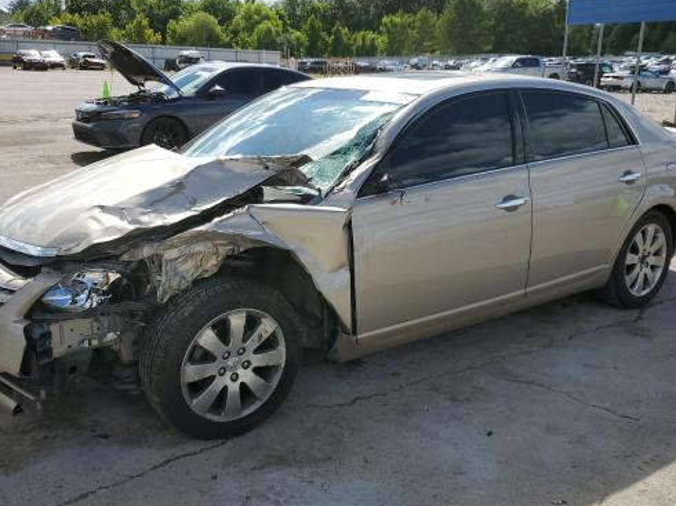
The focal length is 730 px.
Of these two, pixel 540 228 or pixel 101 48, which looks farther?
pixel 101 48

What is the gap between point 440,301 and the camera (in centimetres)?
394

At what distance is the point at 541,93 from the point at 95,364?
3.01 meters

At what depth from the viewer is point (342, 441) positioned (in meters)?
3.43

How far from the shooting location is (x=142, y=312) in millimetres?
3226

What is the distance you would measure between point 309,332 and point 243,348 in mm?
459

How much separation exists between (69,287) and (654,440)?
2804 millimetres

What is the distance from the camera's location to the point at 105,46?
9047mm

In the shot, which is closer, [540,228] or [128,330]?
[128,330]

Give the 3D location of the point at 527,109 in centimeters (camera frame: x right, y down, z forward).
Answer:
(114, -86, 437)

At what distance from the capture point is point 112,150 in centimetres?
1228

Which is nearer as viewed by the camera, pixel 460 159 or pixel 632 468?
pixel 632 468

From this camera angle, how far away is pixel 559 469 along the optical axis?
325 cm

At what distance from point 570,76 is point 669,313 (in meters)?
34.3

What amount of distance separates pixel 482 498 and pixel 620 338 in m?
2.15

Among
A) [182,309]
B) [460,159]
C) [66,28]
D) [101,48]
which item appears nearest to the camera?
[182,309]

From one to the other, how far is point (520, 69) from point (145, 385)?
3219 cm

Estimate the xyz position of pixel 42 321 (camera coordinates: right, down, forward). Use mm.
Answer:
(-1238, 289, 3039)

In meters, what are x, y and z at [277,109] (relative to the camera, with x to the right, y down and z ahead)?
(-0.37, -0.89, 4.53)

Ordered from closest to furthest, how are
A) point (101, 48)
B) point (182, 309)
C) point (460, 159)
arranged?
point (182, 309) < point (460, 159) < point (101, 48)

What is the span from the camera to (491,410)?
3.77 m

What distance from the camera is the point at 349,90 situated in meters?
4.41

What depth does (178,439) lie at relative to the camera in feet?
11.1
